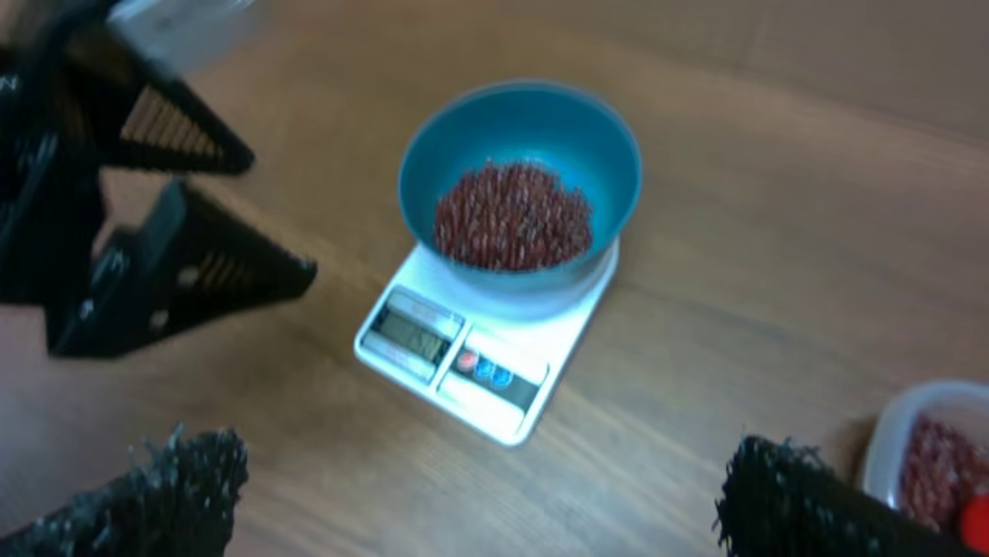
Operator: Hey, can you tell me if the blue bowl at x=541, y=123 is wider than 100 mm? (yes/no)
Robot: Yes.
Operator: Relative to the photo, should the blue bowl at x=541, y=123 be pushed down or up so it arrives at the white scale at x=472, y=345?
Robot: down
